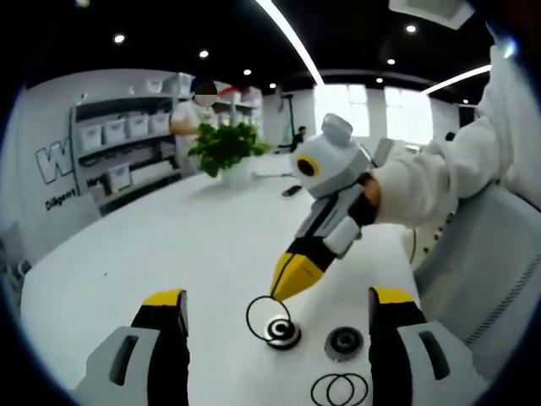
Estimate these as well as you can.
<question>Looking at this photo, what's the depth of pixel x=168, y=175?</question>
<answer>About 2138mm.</answer>
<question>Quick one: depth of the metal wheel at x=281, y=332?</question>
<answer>162mm or so.</answer>
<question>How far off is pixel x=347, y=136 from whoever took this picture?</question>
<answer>The depth is 163mm.</answer>
